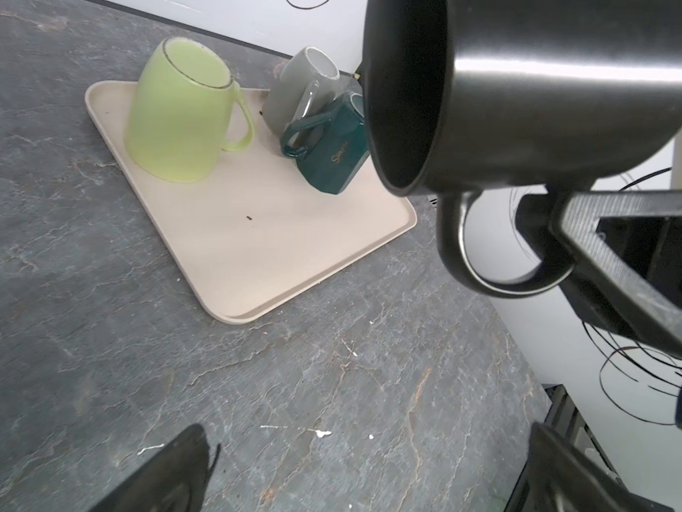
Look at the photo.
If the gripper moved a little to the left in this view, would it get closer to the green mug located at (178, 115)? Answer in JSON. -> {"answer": "yes"}
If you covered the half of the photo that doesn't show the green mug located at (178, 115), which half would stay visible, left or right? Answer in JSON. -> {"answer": "left"}
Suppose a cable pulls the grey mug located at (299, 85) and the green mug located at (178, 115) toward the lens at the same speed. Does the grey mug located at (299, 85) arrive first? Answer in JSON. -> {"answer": "no"}
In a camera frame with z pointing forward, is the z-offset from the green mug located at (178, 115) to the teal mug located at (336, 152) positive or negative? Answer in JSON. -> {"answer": "positive"}
